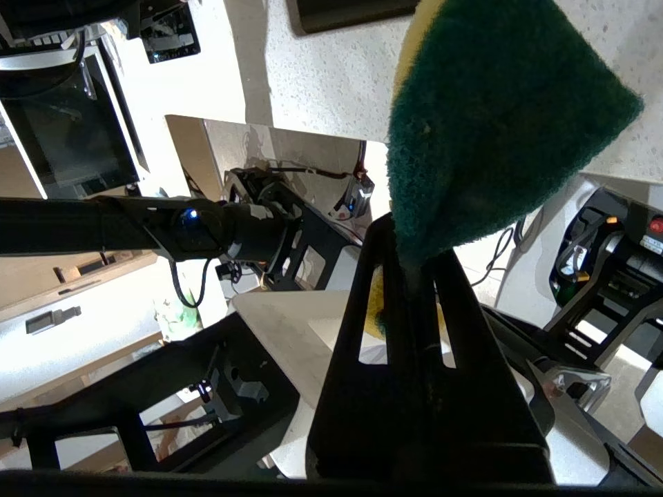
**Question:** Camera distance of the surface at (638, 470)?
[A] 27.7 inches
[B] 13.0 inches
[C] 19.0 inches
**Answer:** B

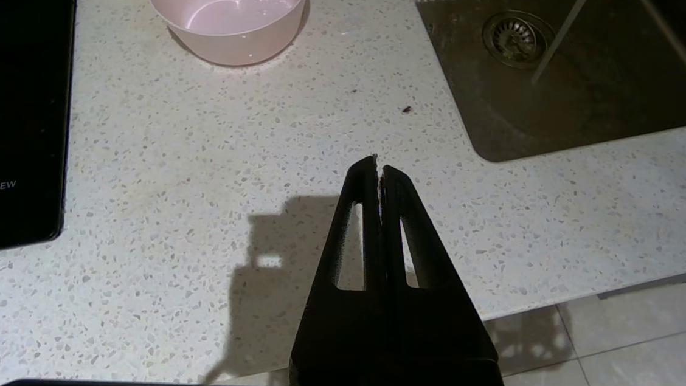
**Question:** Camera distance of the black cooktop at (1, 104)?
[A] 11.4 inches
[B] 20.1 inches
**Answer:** A

